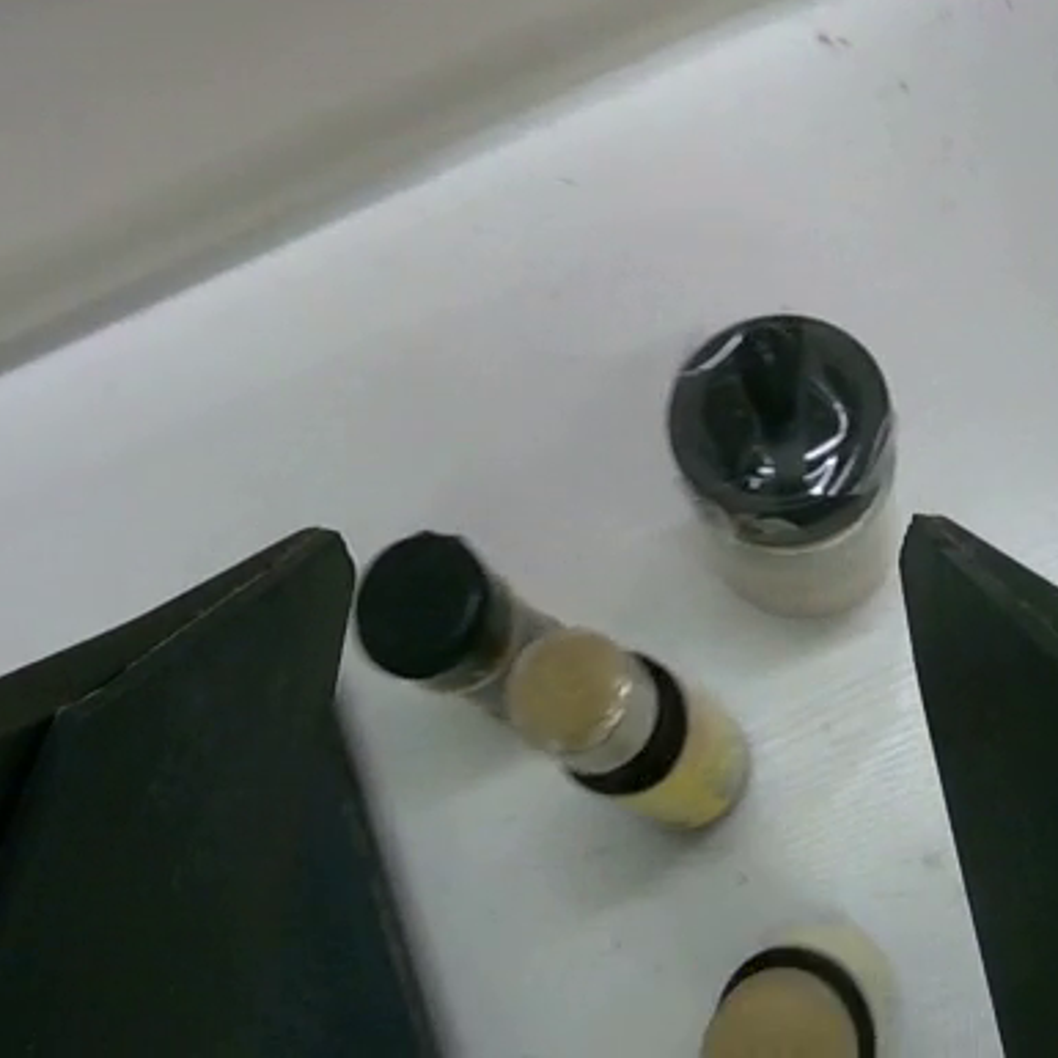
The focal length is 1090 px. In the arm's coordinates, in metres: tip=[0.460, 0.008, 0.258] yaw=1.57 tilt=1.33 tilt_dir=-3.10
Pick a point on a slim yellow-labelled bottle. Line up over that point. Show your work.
Slim yellow-labelled bottle: pixel (644, 740)
Going straight down, the gripper lands at: (792, 775)
Gap right in the picture: about -0.022 m
Gap up in the picture: about -0.007 m (measured parallel to the ground, though from here the point appears above the landing spot)
Picture right, in the arm's axes = (cos(yaw), sin(yaw)) = (cos(1.57), sin(1.57)) = (0.001, 1.000)
Picture up, in the arm's axes = (-sin(yaw), cos(yaw)) = (-1.000, 0.001)
Move = gap right * picture right + gap up * picture up = -0.022 * (0.001, 1.000) + (-0.007) * (-1.000, 0.001) = (0.007, -0.022) m
Target = tip + move = (0.460, 0.008) + (0.007, -0.022) = (0.467, -0.014) m
Length of the move = sqrt(0.007^2 + (-0.022)^2) = 0.023 m
Lined up already (within 0.02 m)? 0.023 >= 0.02, so no
